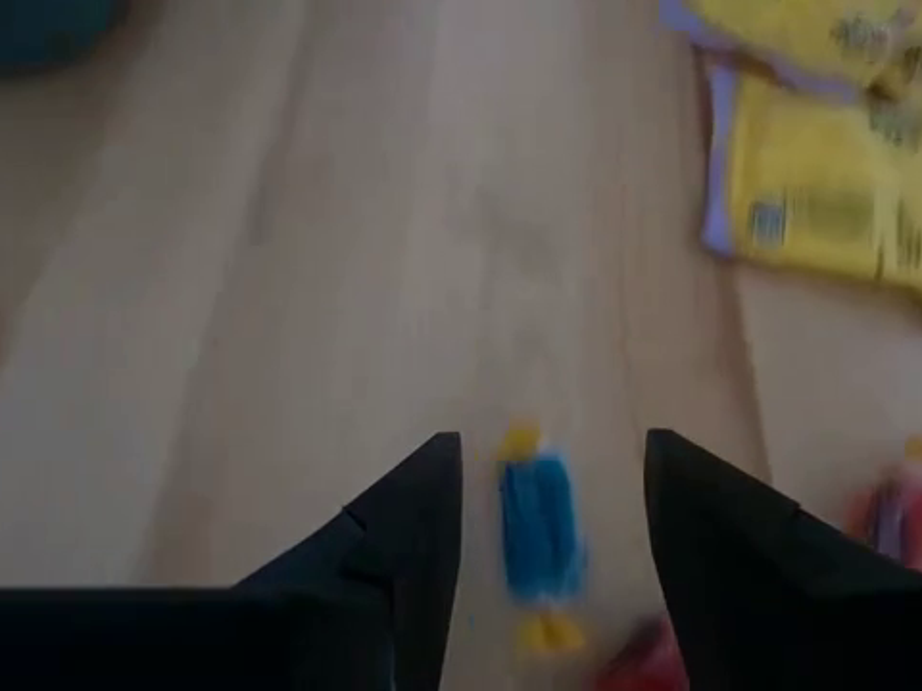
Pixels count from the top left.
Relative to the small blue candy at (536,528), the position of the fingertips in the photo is higher.
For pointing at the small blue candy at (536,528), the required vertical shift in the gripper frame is down.
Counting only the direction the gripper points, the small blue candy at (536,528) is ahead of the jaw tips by 1.1 cm.
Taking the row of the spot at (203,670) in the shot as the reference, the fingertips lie above it.
